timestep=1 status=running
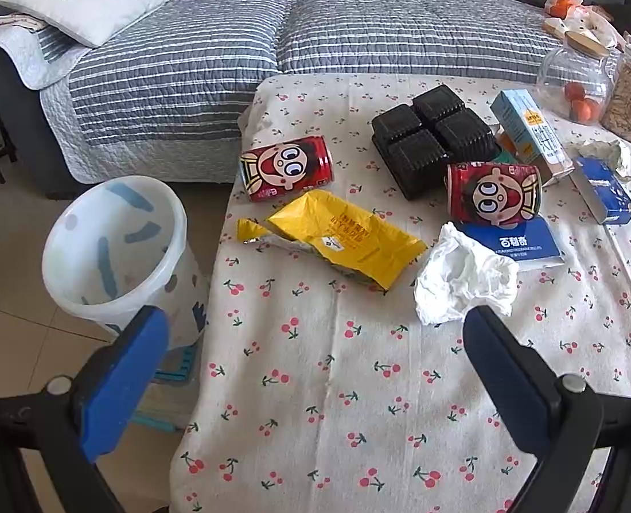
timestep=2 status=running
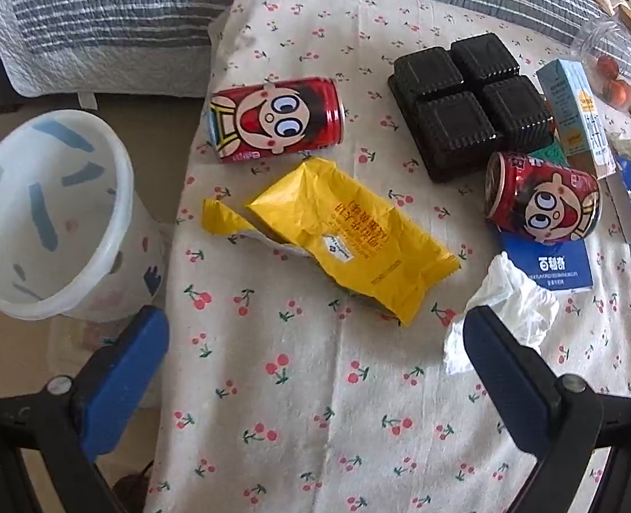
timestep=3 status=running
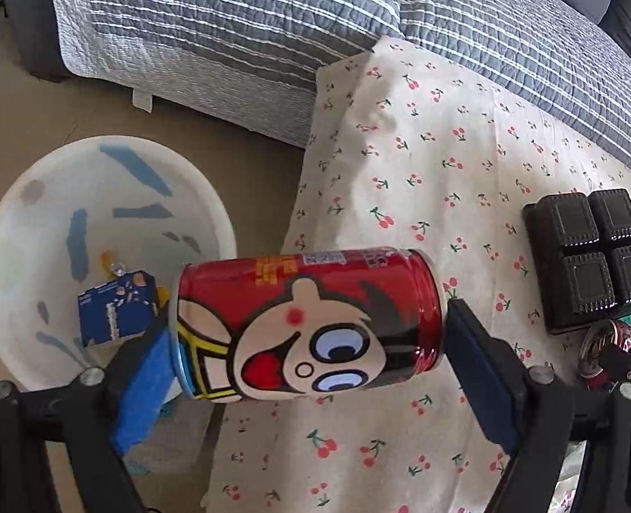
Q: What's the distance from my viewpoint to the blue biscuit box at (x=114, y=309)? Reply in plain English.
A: Roughly 29.3cm.
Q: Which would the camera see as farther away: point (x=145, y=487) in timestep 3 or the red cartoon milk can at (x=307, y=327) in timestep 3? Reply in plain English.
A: Point (x=145, y=487) in timestep 3 is the more distant one.
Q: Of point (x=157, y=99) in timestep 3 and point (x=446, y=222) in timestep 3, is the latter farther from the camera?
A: No
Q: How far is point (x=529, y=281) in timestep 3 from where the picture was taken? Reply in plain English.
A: The camera is 24.0cm from point (x=529, y=281) in timestep 3.
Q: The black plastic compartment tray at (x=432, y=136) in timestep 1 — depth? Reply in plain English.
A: The camera is 32.2cm from the black plastic compartment tray at (x=432, y=136) in timestep 1.
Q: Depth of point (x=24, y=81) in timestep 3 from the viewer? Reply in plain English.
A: Around 55.1cm.
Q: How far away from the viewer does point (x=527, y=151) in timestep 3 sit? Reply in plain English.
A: Around 30.2cm.
